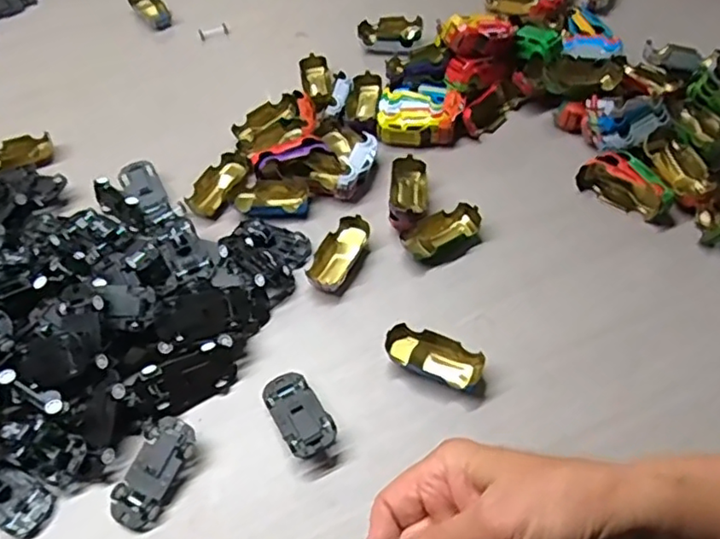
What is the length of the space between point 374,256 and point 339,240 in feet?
0.10

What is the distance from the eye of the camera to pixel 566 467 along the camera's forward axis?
278 mm

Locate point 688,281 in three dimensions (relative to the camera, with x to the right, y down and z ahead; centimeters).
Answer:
(23.5, 0.9, 43.9)

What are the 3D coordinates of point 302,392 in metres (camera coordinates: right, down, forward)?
(-0.037, 0.080, 0.399)

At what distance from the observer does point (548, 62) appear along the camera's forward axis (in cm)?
53.9

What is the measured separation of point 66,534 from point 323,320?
206mm

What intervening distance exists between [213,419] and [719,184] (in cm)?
39.7

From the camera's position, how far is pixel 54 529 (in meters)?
0.37

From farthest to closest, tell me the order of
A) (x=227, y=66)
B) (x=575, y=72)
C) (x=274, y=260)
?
(x=227, y=66), (x=575, y=72), (x=274, y=260)

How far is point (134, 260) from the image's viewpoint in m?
0.45

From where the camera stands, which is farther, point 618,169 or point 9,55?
point 9,55

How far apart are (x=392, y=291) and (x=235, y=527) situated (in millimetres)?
190

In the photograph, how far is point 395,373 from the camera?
0.41 m

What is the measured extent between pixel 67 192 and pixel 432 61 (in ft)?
1.13

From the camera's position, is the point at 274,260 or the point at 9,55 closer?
the point at 274,260

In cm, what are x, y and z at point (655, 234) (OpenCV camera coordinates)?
(22.3, -2.7, 46.4)

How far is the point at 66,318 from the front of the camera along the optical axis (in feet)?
1.32

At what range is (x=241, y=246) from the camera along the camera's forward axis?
0.47 meters

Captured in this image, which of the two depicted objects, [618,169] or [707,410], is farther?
[618,169]

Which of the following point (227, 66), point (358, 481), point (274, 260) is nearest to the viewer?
point (358, 481)

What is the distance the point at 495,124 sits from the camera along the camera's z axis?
0.55m

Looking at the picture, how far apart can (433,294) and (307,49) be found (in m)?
0.32

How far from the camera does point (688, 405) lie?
1.293 ft
